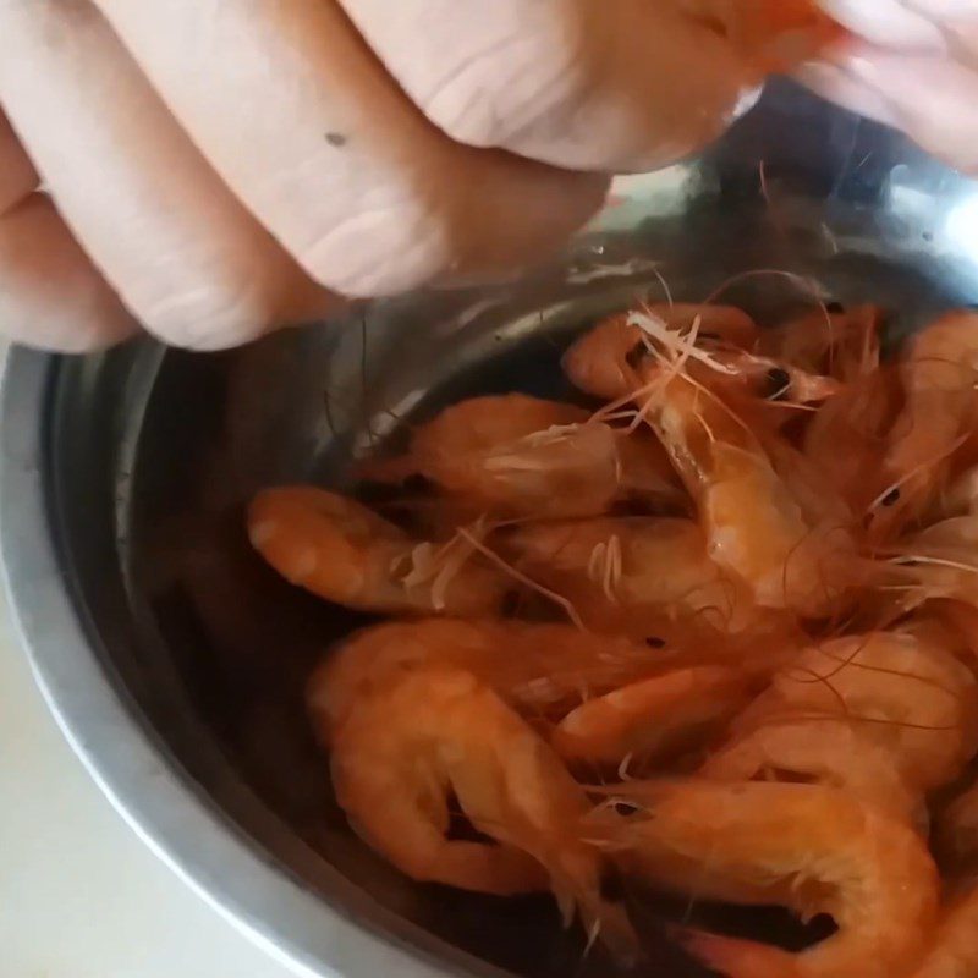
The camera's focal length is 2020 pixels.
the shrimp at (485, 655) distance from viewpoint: 333 mm
